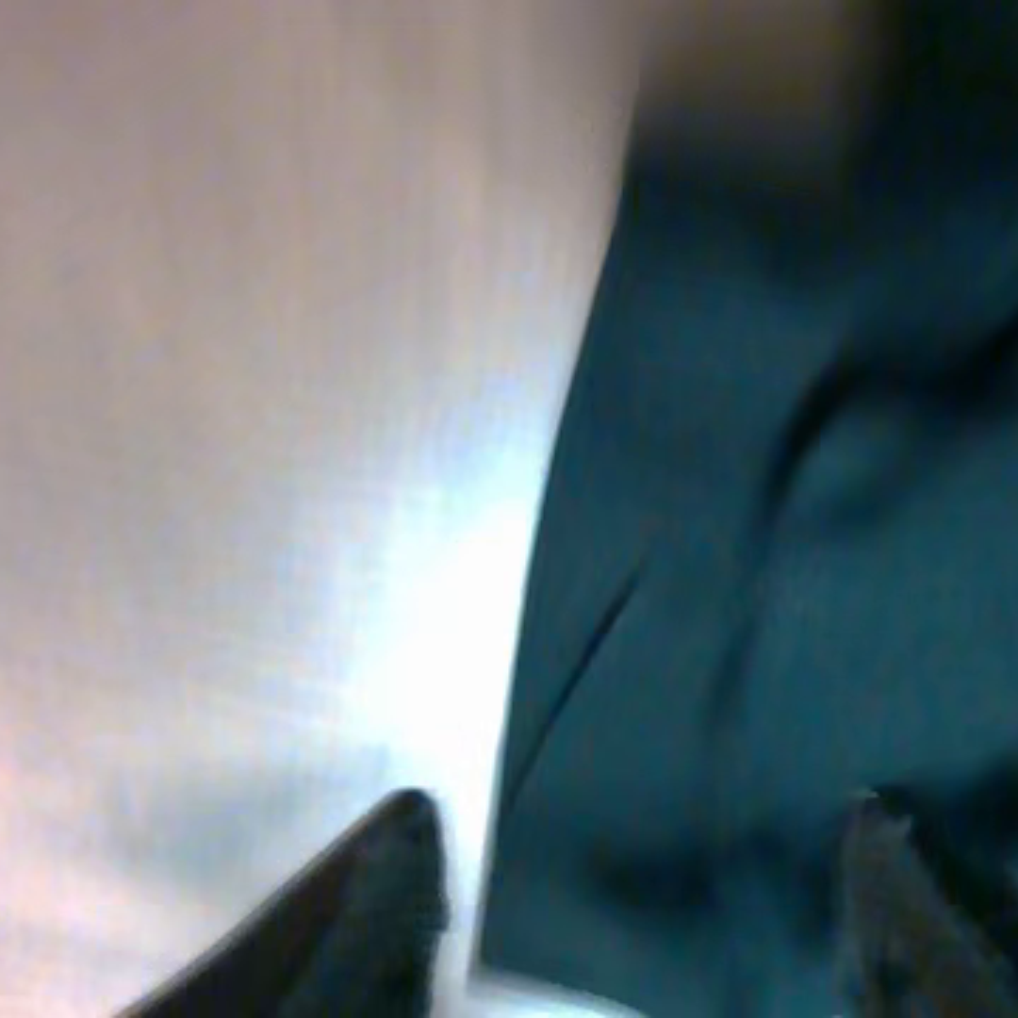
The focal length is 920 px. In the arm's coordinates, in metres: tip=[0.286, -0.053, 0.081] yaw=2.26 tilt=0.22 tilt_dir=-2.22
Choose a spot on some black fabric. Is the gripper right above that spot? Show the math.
Black fabric: at (993, 518)
Going straight down, the gripper lands at: (666, 563)
Error right in the image: about 0.064 m
Error up in the image: about 0.012 m
Image right, in the arm's axes = (cos(yaw), sin(yaw)) = (cos(2.26), sin(2.26)) = (-0.636, 0.772)
Image up, in the arm's axes = (-sin(yaw), cos(yaw)) = (-0.772, -0.636)
Move = error right * image right + error up * image up = 0.064 * (-0.636, 0.772) + 0.012 * (-0.772, -0.636) = (-0.050, 0.042) m
Target = tip + move = (0.286, -0.053) + (-0.050, 0.042) = (0.236, -0.011) m
Distance to move = sqrt((-0.050)^2 + 0.042^2) = 0.065 m
Lined up (within 0.02 m)? 0.065 >= 0.02, so no
